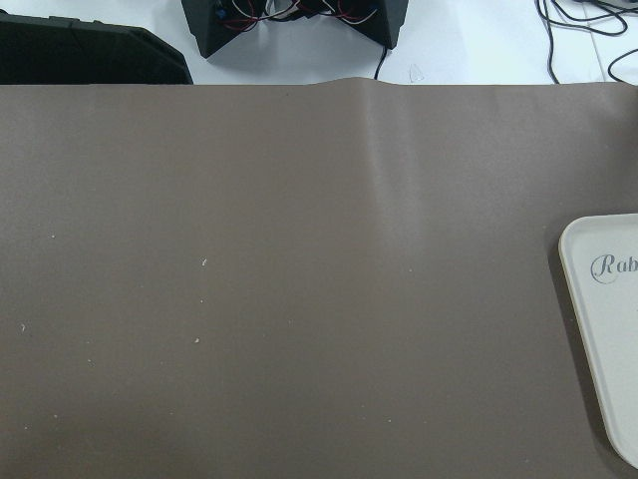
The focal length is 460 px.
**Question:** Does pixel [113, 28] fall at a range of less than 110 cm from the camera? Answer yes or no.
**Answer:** yes

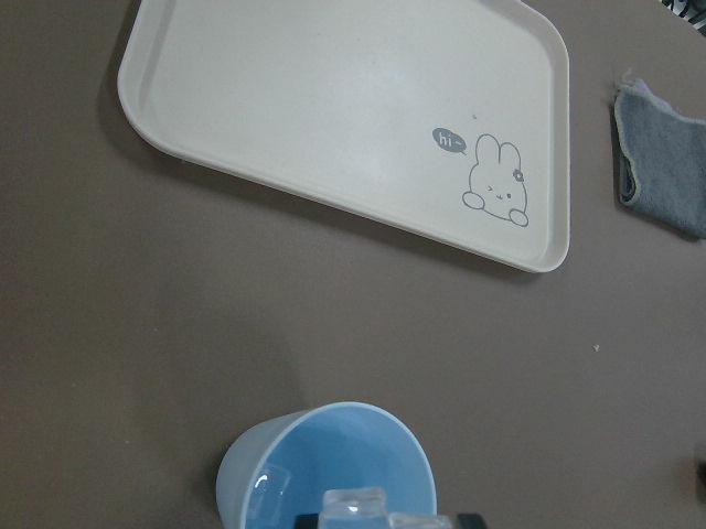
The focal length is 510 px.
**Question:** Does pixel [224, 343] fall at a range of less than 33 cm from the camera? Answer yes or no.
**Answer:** yes

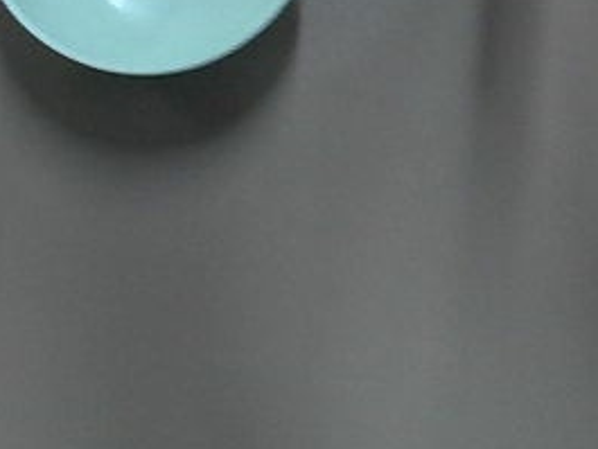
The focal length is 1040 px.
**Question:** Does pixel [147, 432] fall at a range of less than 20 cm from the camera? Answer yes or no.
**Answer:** no

